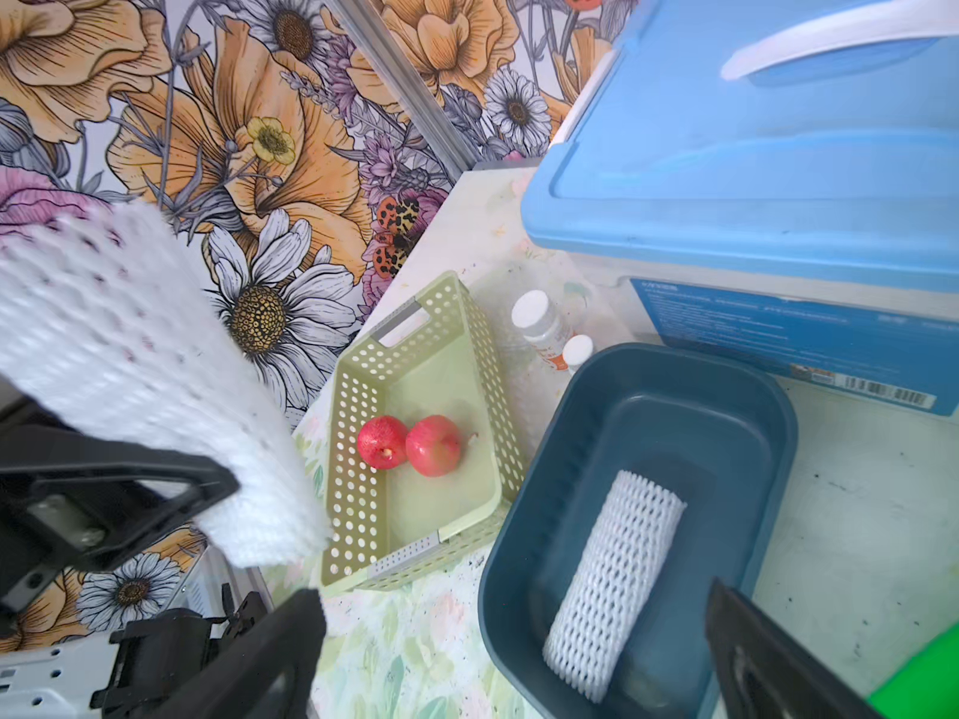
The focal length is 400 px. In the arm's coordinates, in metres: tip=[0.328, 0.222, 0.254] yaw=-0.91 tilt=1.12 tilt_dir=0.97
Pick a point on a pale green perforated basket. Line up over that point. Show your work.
Pale green perforated basket: at (355, 497)
Going straight down, the gripper lands at: (708, 636)
Offset right in the image ≈ -0.331 m
Offset up in the image ≈ 0.123 m
Image right, in the arm's axes = (cos(yaw), sin(yaw)) = (cos(-0.91), sin(-0.91)) = (0.614, -0.790)
Image up, in the arm's axes = (-sin(yaw), cos(yaw)) = (0.790, 0.614)
Move = offset right × image right + offset up × image up = -0.331 × (0.614, -0.790) + 0.123 × (0.790, 0.614) = (-0.106, 0.337) m
Target = tip + move = (0.328, 0.222) + (-0.106, 0.337) = (0.222, 0.559) m
Distance to move = √((-0.106)² + 0.337²) = 0.353 m
Lined up before moving (within 0.02 m)? 0.353 ≥ 0.02, so no
